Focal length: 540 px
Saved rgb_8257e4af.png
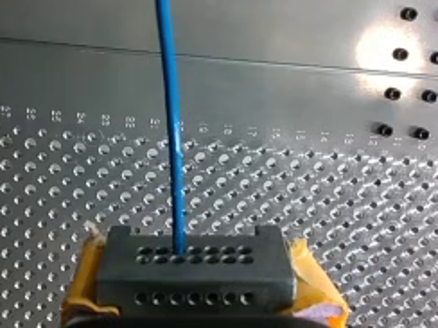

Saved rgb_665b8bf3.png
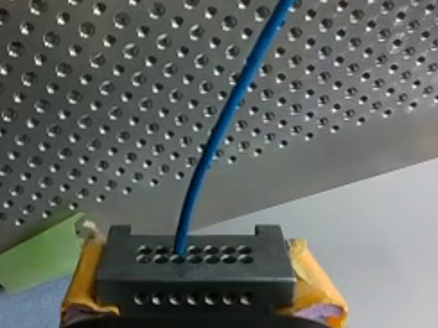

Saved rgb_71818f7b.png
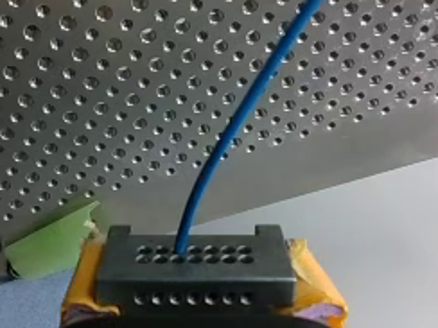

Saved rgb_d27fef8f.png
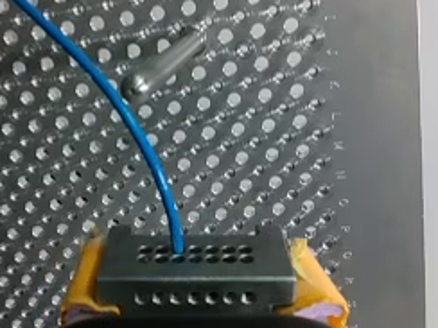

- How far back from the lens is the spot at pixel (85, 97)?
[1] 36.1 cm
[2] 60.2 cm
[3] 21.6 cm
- 1
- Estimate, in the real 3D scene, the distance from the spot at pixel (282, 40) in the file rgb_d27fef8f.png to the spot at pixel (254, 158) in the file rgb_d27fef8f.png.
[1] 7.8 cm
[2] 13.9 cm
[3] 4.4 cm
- 1
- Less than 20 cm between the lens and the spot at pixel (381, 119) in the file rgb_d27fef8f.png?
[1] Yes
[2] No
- 2
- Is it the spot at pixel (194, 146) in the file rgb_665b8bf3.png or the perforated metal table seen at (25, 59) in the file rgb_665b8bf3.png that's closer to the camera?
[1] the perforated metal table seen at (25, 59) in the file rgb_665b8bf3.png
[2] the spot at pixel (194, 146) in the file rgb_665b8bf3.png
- 1
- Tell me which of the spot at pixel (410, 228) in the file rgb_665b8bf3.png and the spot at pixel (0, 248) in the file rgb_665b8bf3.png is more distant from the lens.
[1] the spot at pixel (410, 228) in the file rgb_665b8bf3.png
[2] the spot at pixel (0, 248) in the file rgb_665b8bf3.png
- 1
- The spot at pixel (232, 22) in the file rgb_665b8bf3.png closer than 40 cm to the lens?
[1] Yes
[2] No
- 1
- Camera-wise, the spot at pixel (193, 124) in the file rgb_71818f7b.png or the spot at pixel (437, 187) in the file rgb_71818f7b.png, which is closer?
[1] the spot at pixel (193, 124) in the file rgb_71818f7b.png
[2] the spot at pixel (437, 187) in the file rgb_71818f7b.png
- 1
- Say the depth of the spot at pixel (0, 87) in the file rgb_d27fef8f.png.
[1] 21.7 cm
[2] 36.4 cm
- 2
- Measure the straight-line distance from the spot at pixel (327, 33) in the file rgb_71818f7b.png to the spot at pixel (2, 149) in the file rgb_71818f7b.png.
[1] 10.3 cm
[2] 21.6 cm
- 2
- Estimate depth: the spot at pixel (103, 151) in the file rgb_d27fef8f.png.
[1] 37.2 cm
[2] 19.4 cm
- 1
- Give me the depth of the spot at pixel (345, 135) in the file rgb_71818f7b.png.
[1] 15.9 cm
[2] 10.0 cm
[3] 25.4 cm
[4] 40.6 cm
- 4
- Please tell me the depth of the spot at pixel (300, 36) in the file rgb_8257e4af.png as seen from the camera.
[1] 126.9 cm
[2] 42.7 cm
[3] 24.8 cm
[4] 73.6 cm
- 2
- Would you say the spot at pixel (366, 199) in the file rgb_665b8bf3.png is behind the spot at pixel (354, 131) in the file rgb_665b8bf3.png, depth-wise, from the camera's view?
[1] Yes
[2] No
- 1
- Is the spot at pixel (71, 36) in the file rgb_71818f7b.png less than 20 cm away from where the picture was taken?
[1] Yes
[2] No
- 2
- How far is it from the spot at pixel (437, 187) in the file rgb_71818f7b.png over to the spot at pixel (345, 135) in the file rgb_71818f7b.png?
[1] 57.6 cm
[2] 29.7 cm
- 1
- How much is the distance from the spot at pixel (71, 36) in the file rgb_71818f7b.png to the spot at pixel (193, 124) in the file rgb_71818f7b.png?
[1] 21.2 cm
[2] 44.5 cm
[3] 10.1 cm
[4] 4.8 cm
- 3
